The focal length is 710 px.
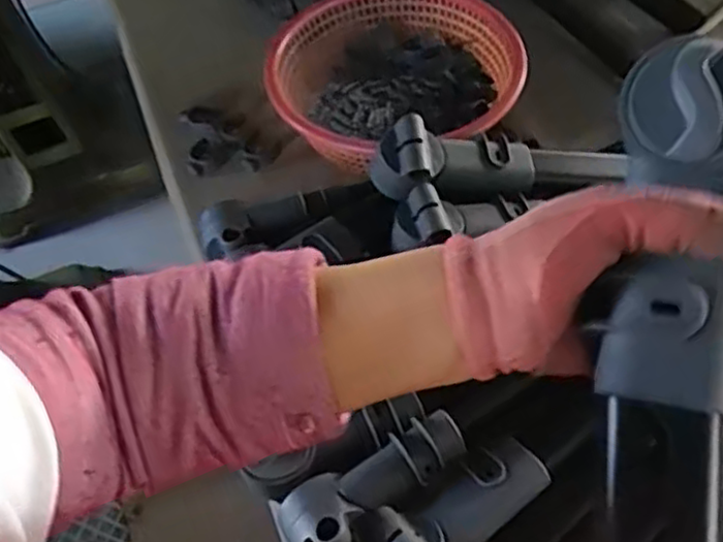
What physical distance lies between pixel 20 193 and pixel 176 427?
1.71 m

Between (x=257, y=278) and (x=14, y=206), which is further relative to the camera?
(x=14, y=206)

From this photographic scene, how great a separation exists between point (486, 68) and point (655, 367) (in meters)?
0.69

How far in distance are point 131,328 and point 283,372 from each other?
0.07 m

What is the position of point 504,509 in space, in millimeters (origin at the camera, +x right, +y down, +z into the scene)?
(116, 192, 573)

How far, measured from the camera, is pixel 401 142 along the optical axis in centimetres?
67.8

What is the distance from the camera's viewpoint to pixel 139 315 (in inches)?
12.90

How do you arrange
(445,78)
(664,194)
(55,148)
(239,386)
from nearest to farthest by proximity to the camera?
(664,194) < (239,386) < (445,78) < (55,148)

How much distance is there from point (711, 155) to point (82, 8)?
2643 millimetres

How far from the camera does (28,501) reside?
0.937 feet

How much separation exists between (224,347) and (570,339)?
0.15m

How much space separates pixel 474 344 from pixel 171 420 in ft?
0.45

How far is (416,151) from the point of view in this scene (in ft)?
2.21

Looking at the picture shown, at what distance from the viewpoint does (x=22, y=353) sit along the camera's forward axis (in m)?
0.30

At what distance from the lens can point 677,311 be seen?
0.28m

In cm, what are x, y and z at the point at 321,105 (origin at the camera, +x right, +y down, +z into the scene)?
(-5.1, -21.4, 91.9)

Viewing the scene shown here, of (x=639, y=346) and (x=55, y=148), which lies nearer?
(x=639, y=346)

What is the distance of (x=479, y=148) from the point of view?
0.72m

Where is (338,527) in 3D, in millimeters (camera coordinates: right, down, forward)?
(-17, 197, 560)

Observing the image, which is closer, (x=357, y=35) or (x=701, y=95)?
(x=701, y=95)

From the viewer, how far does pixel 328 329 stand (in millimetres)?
319

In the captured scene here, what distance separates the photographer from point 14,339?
0.30m

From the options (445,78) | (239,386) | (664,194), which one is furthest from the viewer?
(445,78)
